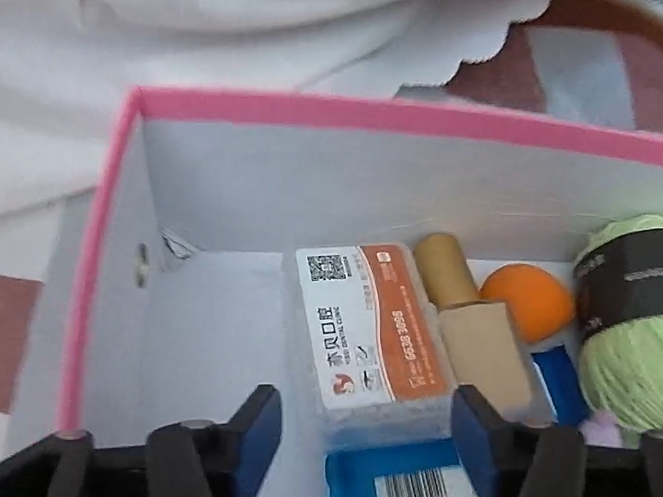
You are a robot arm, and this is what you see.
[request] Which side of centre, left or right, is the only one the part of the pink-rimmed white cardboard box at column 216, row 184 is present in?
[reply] left
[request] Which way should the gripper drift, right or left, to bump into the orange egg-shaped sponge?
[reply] right
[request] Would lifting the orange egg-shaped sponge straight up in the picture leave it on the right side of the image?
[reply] yes
